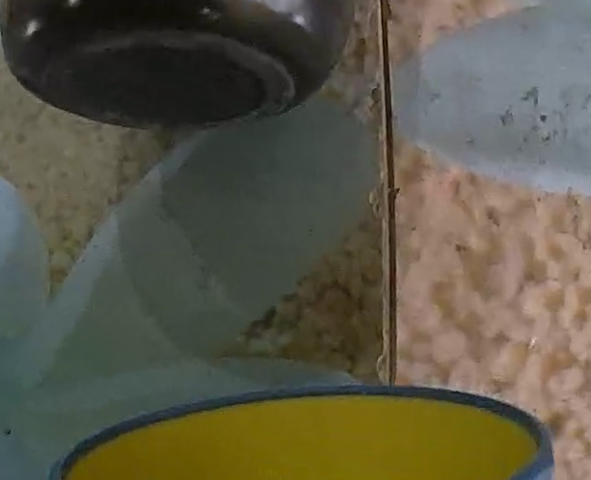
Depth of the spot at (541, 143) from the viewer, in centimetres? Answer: 12.2 cm
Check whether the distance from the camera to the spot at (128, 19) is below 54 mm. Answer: no
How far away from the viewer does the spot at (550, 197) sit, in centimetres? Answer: 12.0 cm
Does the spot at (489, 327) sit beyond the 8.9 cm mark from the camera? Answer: yes
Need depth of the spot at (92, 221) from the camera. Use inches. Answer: 5.4 in
